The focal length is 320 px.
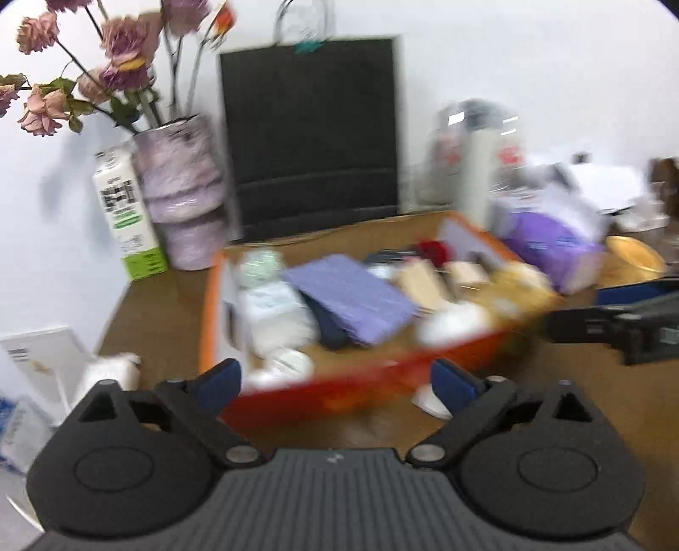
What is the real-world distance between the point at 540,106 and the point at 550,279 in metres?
0.43

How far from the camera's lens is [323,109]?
386 mm

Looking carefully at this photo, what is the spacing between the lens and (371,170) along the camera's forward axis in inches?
17.46

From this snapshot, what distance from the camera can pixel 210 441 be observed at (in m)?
0.06

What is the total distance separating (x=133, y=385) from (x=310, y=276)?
0.24 meters

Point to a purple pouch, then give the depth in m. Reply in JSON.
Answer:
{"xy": [348, 296], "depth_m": 0.341}

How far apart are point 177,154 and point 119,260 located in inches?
13.04

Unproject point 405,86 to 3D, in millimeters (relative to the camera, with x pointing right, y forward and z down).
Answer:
(121, 471, -349)

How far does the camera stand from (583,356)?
0.28 m

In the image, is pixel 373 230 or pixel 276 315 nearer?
pixel 276 315

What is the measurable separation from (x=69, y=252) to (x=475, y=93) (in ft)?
2.99

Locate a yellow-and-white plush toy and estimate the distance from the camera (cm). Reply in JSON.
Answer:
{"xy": [479, 305], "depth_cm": 28.1}

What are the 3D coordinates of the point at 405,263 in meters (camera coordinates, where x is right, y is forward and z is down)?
(0.090, 0.408, -0.027)

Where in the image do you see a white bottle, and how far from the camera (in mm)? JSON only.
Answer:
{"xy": [276, 313], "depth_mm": 320}

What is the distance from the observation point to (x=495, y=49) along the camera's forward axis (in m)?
0.43

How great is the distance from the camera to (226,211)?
0.48 meters

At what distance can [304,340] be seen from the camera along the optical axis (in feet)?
1.07

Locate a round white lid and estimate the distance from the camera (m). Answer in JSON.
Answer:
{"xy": [288, 360], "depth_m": 0.308}

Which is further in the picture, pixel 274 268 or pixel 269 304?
pixel 274 268

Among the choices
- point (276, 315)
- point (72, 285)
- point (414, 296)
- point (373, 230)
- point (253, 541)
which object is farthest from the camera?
point (72, 285)

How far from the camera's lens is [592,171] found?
545mm

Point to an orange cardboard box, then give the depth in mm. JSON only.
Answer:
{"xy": [339, 391], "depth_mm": 234}
